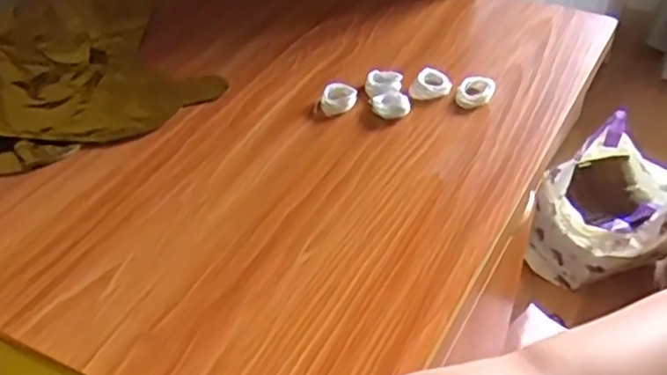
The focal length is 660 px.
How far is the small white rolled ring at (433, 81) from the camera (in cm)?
53.8
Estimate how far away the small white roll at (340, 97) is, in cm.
53.0
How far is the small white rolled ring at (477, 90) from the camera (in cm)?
53.1
